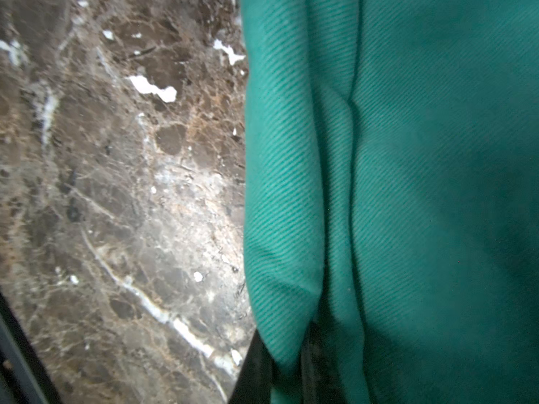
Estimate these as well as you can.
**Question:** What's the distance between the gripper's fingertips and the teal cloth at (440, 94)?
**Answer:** 0.102 m

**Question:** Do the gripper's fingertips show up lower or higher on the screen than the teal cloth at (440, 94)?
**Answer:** lower

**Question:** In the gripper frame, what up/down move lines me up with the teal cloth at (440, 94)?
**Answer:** up: 0.077 m

